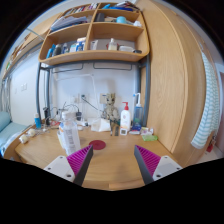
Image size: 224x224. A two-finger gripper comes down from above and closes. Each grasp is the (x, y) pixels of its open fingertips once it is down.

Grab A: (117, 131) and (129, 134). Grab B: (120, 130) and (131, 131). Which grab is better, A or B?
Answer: A

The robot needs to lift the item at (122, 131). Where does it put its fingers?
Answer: [[117, 131], [130, 134]]

